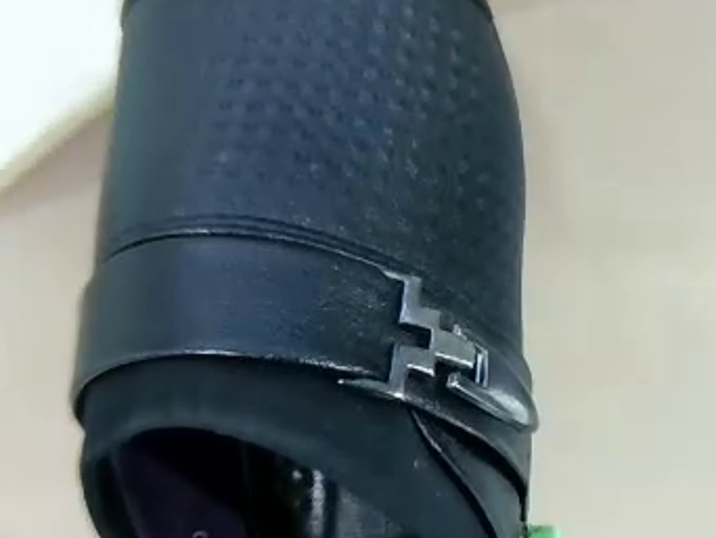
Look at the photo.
Relative to the camera, the surface at column 683, row 402 sits at a depth of 403 mm.
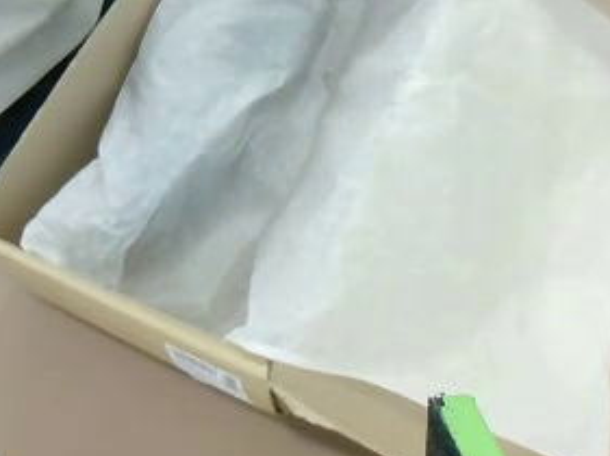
Relative to the camera, the surface at column 537, row 146 sits at a depth of 511 mm.
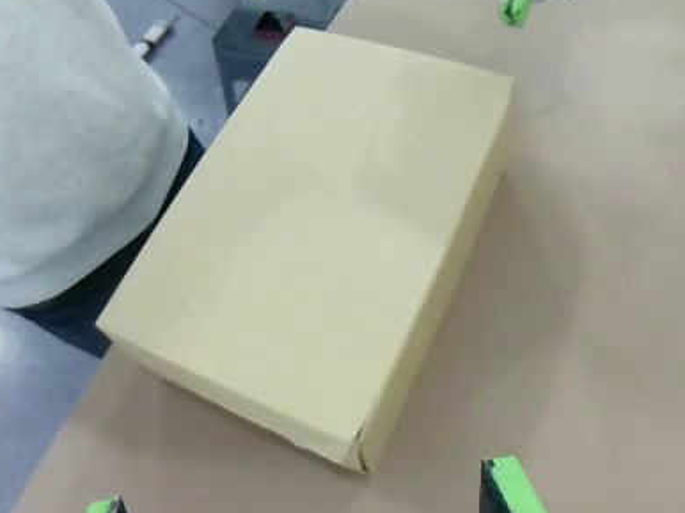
Relative to the camera, the surface at column 13, row 293 sits at a depth of 631 mm.
